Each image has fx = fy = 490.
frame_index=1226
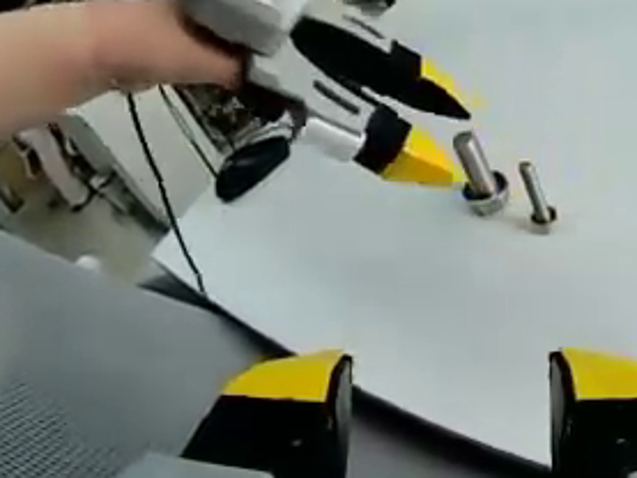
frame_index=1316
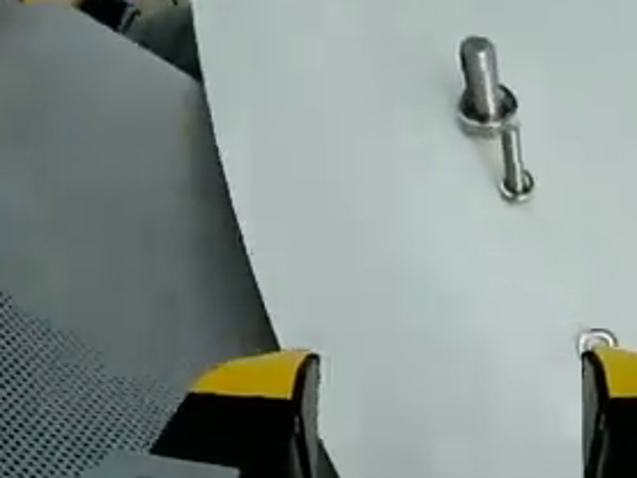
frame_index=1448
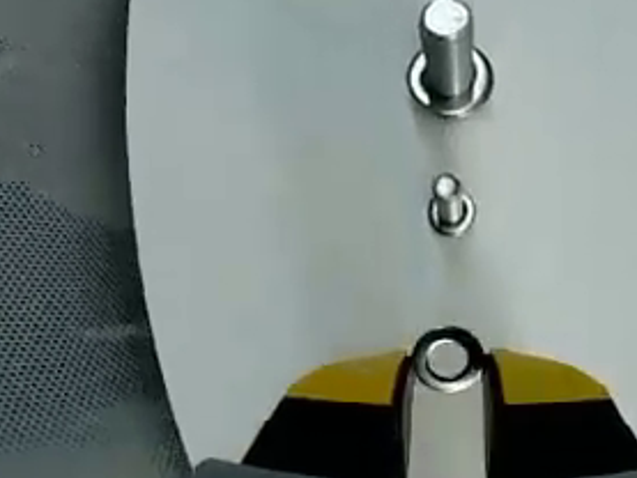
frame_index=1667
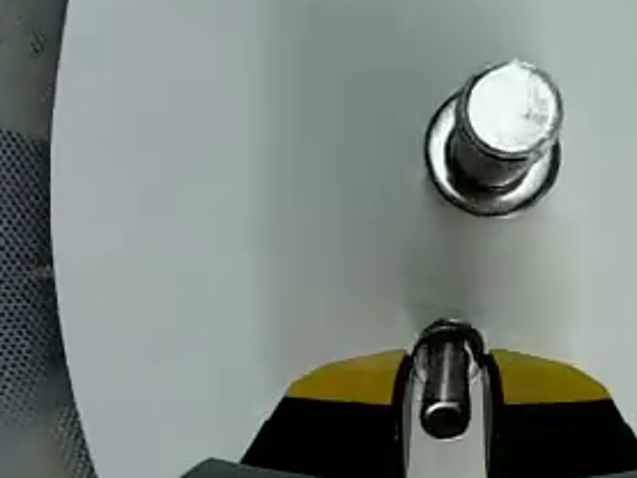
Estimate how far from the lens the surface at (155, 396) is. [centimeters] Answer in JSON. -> {"answer_cm": 17.2}
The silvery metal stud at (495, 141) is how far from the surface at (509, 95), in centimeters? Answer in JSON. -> {"answer_cm": 0.8}
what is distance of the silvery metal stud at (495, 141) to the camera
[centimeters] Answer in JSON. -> {"answer_cm": 7.3}
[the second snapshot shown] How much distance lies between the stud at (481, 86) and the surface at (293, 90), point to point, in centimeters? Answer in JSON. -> {"answer_cm": 17.1}
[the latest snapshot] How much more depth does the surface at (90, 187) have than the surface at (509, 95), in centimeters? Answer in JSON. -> {"answer_cm": 10.7}
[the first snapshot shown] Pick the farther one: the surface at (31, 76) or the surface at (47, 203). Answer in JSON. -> {"answer": "surface at (47, 203)"}
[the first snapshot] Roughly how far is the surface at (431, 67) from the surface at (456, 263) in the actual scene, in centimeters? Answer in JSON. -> {"answer_cm": 14.6}
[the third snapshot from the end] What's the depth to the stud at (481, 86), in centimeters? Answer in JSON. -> {"answer_cm": 25.2}
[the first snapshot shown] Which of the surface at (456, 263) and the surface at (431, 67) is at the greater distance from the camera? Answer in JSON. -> {"answer": "surface at (456, 263)"}
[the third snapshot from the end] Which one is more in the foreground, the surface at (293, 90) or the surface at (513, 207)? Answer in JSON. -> {"answer": "surface at (513, 207)"}
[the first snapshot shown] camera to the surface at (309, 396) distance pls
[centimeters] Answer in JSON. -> {"answer_cm": 9.5}
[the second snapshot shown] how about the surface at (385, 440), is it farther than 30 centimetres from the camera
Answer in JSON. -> {"answer": false}
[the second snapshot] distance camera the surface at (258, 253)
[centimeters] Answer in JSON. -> {"answer_cm": 31.2}
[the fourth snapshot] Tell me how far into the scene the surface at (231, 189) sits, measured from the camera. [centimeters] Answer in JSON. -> {"answer_cm": 16.1}
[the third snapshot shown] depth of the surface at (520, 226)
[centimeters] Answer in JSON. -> {"answer_cm": 19.5}
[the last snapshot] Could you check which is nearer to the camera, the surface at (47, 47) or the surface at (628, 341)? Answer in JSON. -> {"answer": "surface at (628, 341)"}
